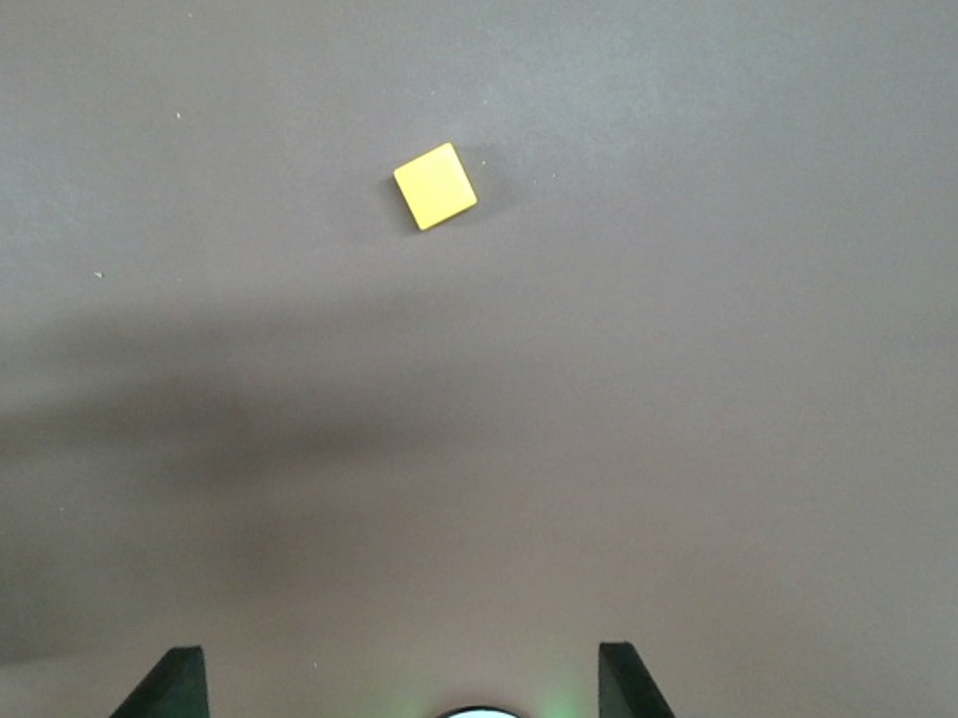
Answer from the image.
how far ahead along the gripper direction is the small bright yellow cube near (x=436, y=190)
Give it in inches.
14.9 in

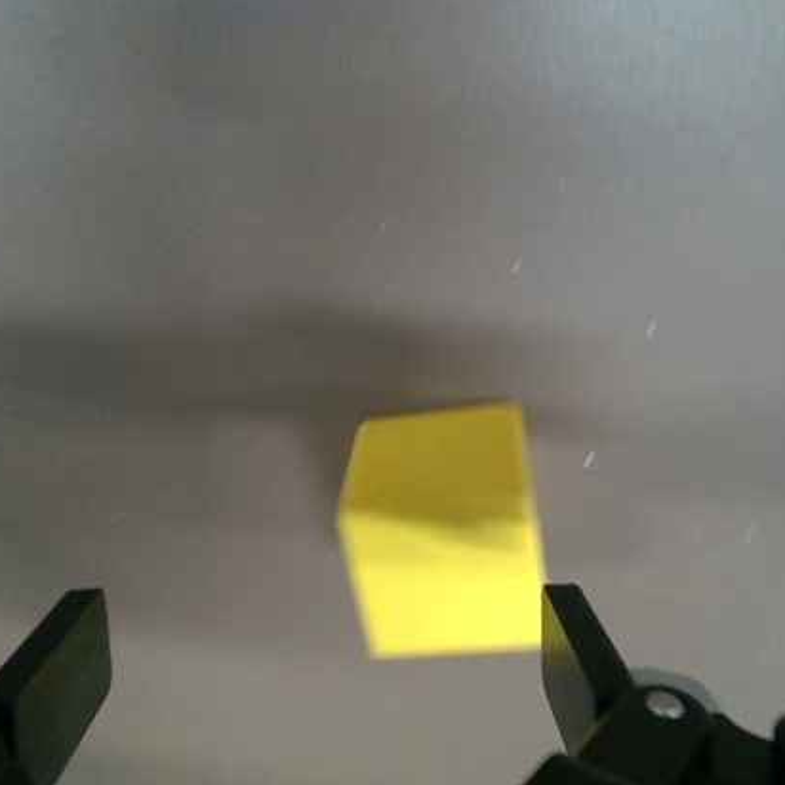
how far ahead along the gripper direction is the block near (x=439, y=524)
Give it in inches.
1.1 in

